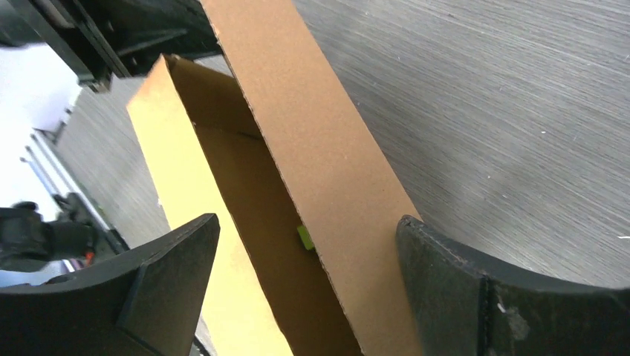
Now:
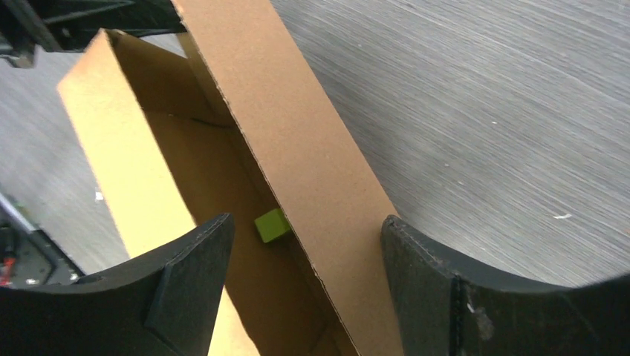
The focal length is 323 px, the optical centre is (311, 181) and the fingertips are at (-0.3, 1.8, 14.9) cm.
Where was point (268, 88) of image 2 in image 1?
[292, 96]
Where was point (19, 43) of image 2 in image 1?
[99, 72]
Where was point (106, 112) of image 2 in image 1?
[163, 126]
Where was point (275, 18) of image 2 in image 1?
[305, 33]
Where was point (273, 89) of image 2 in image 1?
[297, 96]
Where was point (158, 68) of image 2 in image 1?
[209, 87]
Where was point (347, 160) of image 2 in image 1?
[366, 161]
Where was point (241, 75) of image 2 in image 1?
[266, 85]
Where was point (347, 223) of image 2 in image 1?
[360, 221]
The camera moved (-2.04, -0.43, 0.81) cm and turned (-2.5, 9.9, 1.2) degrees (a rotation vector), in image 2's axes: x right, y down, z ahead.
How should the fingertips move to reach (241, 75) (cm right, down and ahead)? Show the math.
Same point in image 1: (266, 85)
Lens distortion: small
Corrected for the turn = (266, 85) rotated by (2.5, -9.9, -1.2) degrees = (204, 67)
Parallax in x = 204 - 241 = -37 px
Pixels from centre = 204 - 311 = -107 px
Depth = (focal length * move right - pixels from centre * move ahead) / parallax = (323 * (-2.04) - (-107) * 0.81) / (-37) = (-658.92 - (-86.67)) / (-37) = -572.25 / (-37) = 15.5 cm
Right of the camera = (x - centre x) * depth / focal length = (241 - 311) * 15.5 / 323 = -3.4 cm
Down from the camera = (y - centre y) * depth / focal length = (75 - 181) * 15.5 / 323 = -5.1 cm
From the fingertips = (right, down, depth) - fingertips = (-3.4, -5.1, 15.5) - (-0.3, 1.8, 14.9) = (-3.1, -6.9, 0.6) cm
Between the fingers? no
